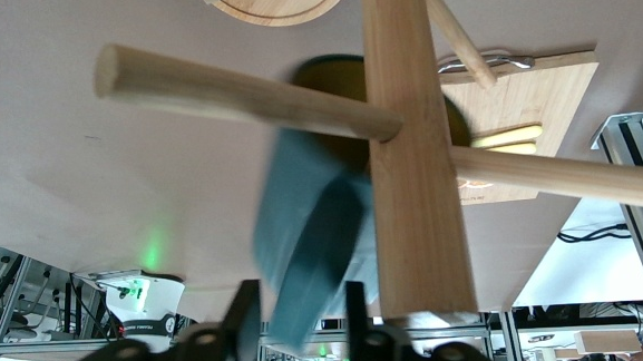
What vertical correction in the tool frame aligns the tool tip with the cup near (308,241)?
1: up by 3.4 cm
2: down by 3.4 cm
1
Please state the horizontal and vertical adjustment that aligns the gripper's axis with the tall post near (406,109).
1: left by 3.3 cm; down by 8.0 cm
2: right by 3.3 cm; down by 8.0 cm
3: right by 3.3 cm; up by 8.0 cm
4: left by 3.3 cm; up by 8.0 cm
3
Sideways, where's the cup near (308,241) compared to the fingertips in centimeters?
right by 0.3 cm
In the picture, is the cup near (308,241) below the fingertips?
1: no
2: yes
1
